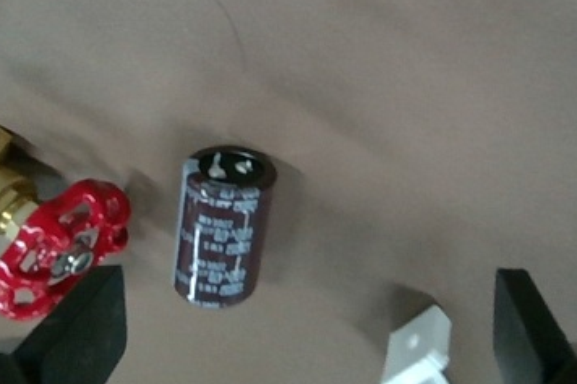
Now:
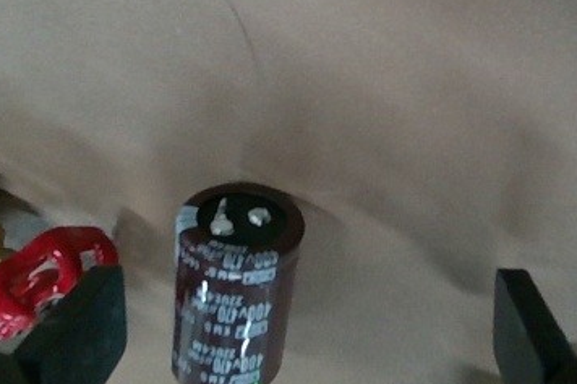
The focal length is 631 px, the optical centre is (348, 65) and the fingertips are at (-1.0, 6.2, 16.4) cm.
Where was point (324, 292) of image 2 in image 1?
[290, 230]
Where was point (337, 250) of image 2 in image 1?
[301, 195]
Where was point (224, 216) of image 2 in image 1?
[218, 165]
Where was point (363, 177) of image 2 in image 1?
[323, 142]
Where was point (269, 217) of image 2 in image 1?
[251, 168]
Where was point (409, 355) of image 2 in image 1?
[354, 278]
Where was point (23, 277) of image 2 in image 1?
[60, 218]
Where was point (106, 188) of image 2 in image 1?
[119, 153]
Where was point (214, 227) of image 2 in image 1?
[211, 172]
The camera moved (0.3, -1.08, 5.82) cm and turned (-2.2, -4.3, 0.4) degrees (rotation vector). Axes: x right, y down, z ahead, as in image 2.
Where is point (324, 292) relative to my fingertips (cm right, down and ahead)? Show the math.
Same point in image 1: (290, 230)
Lens distortion: small
Corrected for the turn = (290, 230) rotated by (2.2, 4.3, -0.4) degrees = (339, 204)
Parallax in y = 204 - 292 = -88 px
Pixels from centre = 204 - 65 = 139 px
Depth = (focal length × move down - pixels from centre × move ahead) / parallax = (631 × (-1.08) - 139 × 5.82) / (-88) = (-681.48 - 808.98) / (-88) = -1490.46 / (-88) = 16.9 cm
Right of the camera = (x - centre x) × depth / focal length = (324 - 348) × 16.9 / 631 = -0.6 cm
Down from the camera = (y - centre y) × depth / focal length = (292 - 65) × 16.9 / 631 = 6.1 cm
From the fingertips = (right, down, depth) - fingertips = (-0.6, 6.1, 16.9) - (-1.0, 6.2, 16.4) = (0.4, -0.1, 0.5) cm
Between the fingers? yes
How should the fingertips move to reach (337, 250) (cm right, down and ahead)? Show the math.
Same point in image 1: (301, 195)
Lens distortion: small
Corrected for the turn = (301, 195) rotated by (2.2, 4.3, -0.4) degrees = (349, 170)
Parallax in y = 170 - 250 = -80 px
Pixels from centre = 170 - 65 = 105 px
Depth = (focal length × move down - pixels from centre × move ahead) / parallax = (631 × (-1.08) - 105 × 5.82) / (-80) = (-681.48 - 611.1) / (-80) = -1292.58 / (-80) = 16.2 cm
Right of the camera = (x - centre x) × depth / focal length = (337 - 348) × 16.2 / 631 = -0.3 cm
Down from the camera = (y - centre y) × depth / focal length = (250 - 65) × 16.2 / 631 = 4.7 cm
From the fingertips = (right, down, depth) - fingertips = (-0.3, 4.7, 16.2) - (-1.0, 6.2, 16.4) = (0.7, -1.5, -0.2) cm
Between the fingers? maybe
